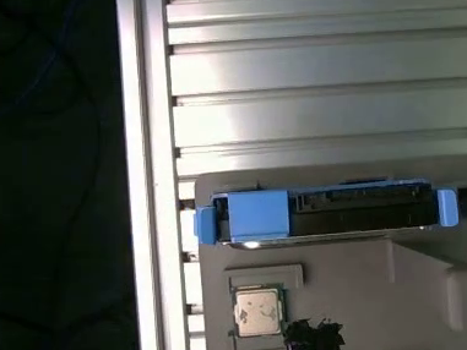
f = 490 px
The square processor measures 34 mm across.
Measured from the camera, the square processor is 346 mm away.
